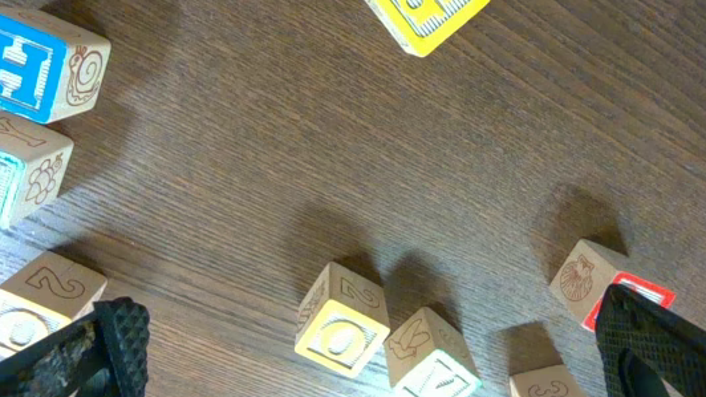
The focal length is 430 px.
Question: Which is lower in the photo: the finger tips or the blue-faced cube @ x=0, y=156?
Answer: In the photo, the finger tips appear lower than the blue-faced cube @ x=0, y=156.

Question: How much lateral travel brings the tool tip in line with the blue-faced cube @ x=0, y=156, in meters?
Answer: From here, 0.125 m left.

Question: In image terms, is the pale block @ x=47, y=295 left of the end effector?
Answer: yes

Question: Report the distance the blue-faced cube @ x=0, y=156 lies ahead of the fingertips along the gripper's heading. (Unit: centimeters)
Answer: Approx. 6.4 cm.

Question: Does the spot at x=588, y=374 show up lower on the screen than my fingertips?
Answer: Yes.

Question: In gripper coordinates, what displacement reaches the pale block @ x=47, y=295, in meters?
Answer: The gripper should go 0.125 m left, 0.050 m down and 0.061 m forward.

